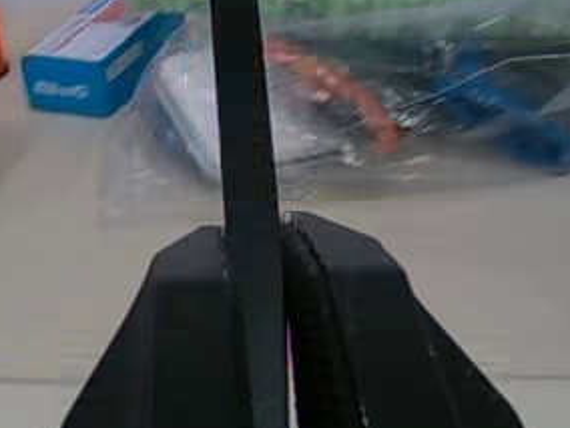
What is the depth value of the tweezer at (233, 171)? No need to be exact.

I'd say 10 cm.

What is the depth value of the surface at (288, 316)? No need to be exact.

I'd say 9 cm.

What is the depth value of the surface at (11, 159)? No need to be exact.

I'd say 39 cm.

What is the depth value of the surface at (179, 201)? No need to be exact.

I'd say 35 cm.

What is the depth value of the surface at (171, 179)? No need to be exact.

I'd say 36 cm.

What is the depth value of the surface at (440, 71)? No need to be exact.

I'd say 35 cm.

